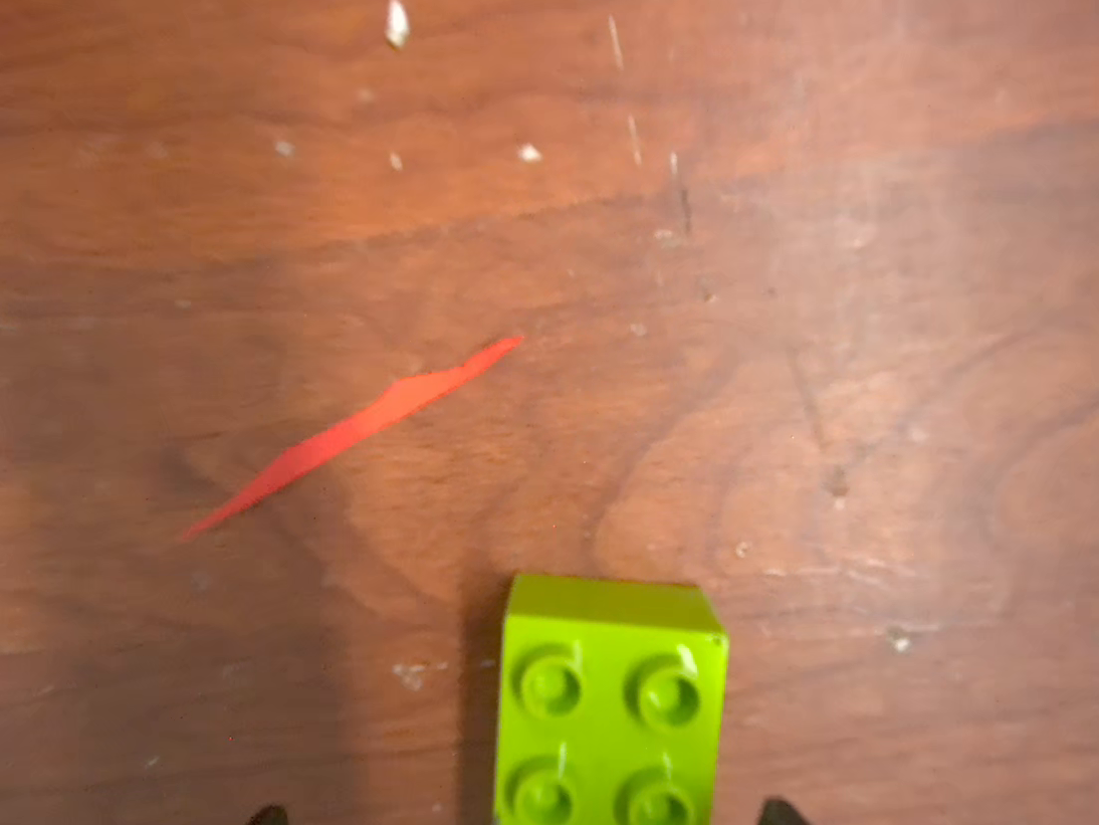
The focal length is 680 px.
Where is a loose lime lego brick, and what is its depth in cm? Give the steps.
Pixel: (609, 801)
Opposite edges: (493, 799), (711, 811)
Size in the image = sqrt((711 - 493)^2 + (811 - 799)^2) = 218 px
Actual size ≈ 3.1 cm
Depth = focal length * actual size / size in the image = 680 * 3.1 / 218 = 9.7 cm
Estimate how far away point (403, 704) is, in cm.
12.2
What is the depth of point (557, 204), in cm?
10.8
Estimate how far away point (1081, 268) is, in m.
0.105
